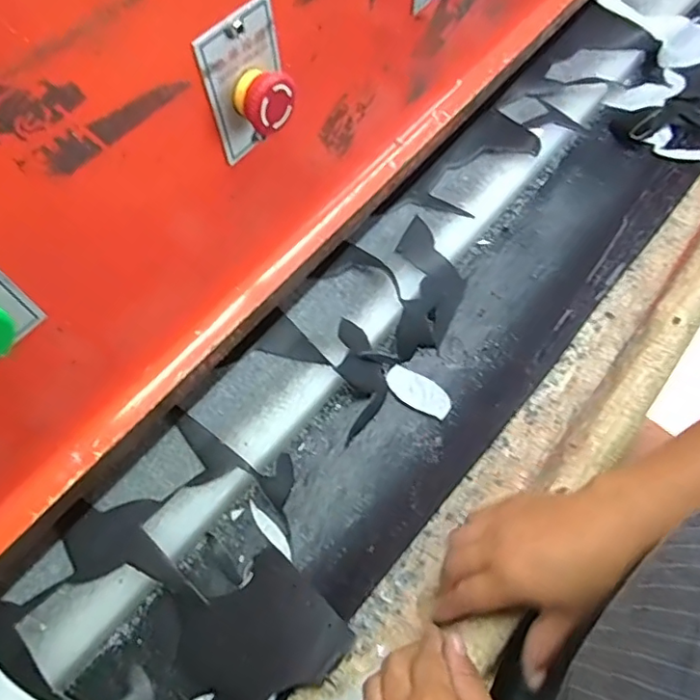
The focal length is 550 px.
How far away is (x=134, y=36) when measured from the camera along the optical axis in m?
0.274

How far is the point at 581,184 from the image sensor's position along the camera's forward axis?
0.635 meters

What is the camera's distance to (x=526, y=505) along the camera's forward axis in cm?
38.0

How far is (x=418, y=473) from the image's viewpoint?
19.16 inches

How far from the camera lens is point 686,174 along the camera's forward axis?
0.607 metres

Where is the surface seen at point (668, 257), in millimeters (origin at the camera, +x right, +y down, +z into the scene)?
(329, -95, 570)

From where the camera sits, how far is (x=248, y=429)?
1.585 ft

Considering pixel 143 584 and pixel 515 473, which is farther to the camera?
pixel 515 473

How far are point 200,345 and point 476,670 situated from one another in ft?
1.030

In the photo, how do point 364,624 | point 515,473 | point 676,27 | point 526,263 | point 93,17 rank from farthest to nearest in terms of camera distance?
point 676,27 → point 526,263 → point 515,473 → point 364,624 → point 93,17

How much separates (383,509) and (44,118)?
0.370m

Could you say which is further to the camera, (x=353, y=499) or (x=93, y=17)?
(x=353, y=499)

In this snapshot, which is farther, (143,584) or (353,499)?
(353,499)

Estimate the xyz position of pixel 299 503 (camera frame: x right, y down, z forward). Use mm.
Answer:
(-45, 136, 486)

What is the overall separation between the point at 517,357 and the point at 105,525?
39.3cm

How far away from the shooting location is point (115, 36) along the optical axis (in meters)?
0.267

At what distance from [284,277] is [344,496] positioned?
0.663 feet

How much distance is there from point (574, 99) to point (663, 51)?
0.527 feet

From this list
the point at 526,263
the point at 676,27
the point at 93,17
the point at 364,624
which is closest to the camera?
the point at 93,17

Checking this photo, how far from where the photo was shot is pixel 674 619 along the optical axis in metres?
0.252

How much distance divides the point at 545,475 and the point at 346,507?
6.67 inches

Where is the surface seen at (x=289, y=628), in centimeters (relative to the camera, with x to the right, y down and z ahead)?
(-4.6, 21.4, 42.3)

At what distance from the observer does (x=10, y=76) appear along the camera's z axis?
24.0cm
